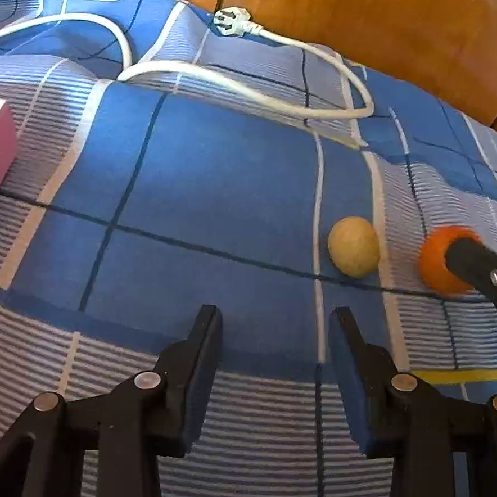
### Estimate the small tan round fruit seen at (353, 247)'s real width, not how big it looks in the image. Use a full sentence.
The small tan round fruit seen at (353, 247) is roughly 1.0 in across.

### How far back from the lens is the blue checked sheet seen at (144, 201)? Use a full sentence.
The camera sees the blue checked sheet at a depth of 6.0 in.

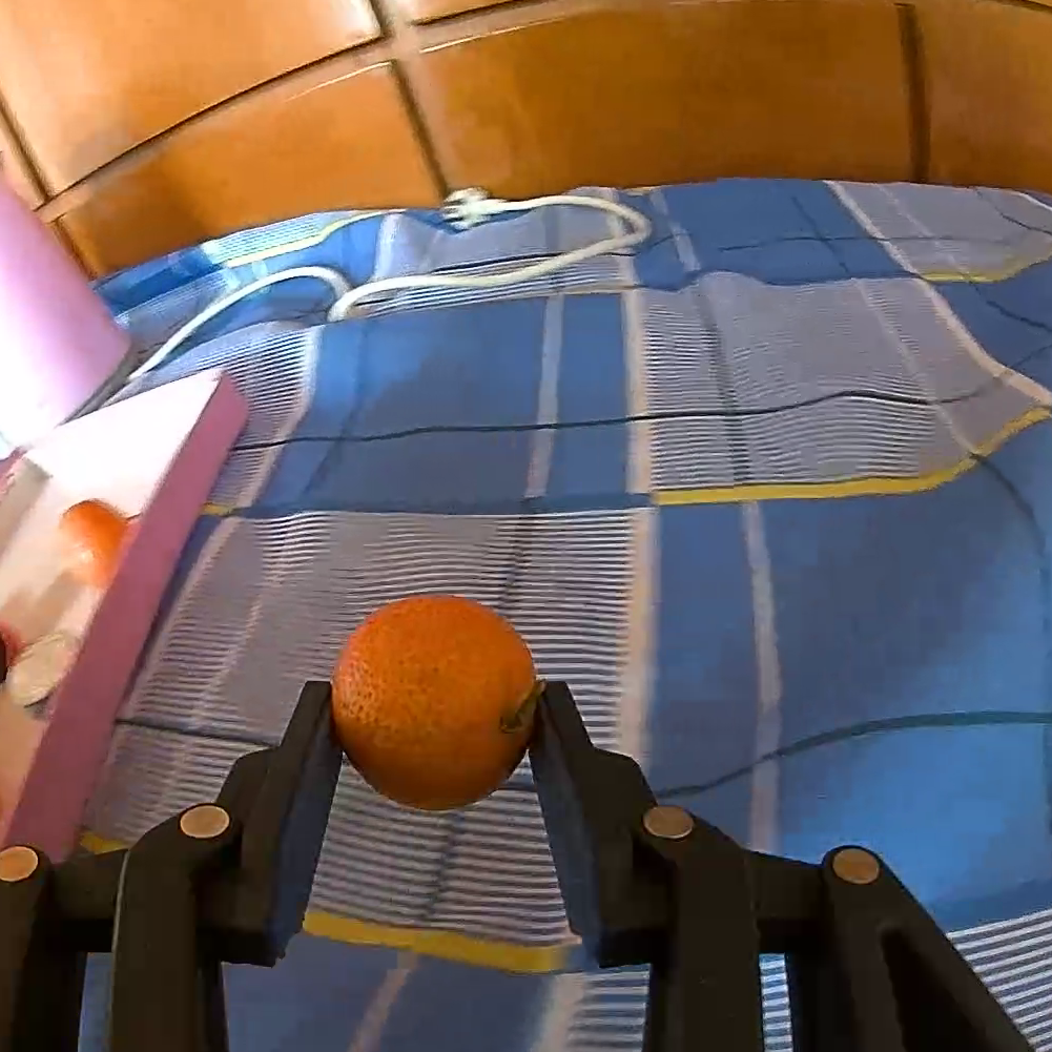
### Estimate the orange fruit seen at (433, 685)'s real width, not how big it looks in the image. Use a full sentence.
The orange fruit seen at (433, 685) is roughly 1.4 in across.

### How far back from the lens is the orange fruit seen at (433, 685)? Use a full sentence.
The camera sees the orange fruit seen at (433, 685) at a depth of 4.1 in.

